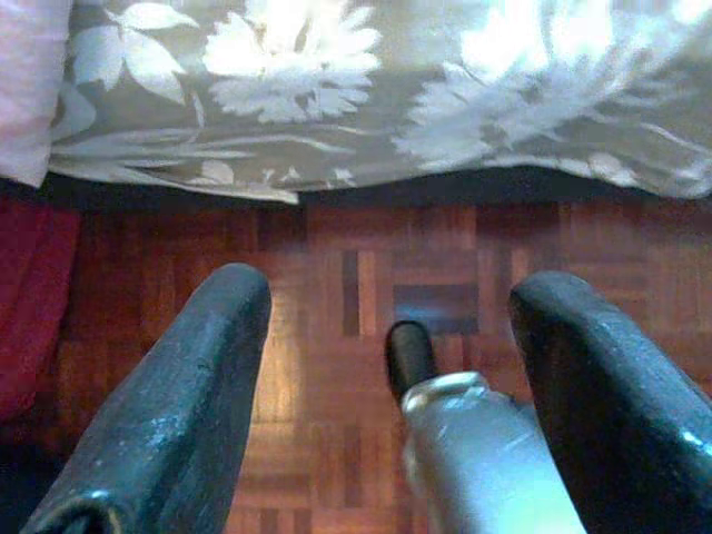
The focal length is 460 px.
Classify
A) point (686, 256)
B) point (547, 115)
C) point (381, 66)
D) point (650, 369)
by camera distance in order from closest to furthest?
point (650, 369) → point (381, 66) → point (547, 115) → point (686, 256)

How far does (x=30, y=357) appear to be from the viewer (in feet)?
2.111

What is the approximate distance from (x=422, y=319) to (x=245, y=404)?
623 millimetres

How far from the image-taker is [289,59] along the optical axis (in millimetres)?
280

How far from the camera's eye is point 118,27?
276mm

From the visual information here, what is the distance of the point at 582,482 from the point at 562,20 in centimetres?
27.8

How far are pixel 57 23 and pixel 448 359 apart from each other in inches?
23.62

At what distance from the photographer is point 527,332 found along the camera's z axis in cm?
9.3

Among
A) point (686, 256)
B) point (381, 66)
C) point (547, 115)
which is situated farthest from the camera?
point (686, 256)

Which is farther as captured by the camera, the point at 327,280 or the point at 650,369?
the point at 327,280

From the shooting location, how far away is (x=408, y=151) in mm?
381

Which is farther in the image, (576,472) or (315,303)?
(315,303)

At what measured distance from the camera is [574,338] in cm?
7.3

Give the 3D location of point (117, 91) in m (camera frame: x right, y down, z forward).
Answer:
(-0.161, -0.117, 0.302)

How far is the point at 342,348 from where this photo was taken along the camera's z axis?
0.694 metres

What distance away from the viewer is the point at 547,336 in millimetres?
84

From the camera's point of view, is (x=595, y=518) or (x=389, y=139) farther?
(x=389, y=139)

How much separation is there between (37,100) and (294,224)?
43.9cm

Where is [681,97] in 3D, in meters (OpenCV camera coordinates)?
(0.224, -0.115, 0.304)

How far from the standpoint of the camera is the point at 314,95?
301 millimetres

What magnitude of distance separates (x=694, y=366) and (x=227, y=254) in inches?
29.09

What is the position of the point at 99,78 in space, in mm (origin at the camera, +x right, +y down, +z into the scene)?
(-168, -123, 293)

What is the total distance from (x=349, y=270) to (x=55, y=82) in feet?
1.546
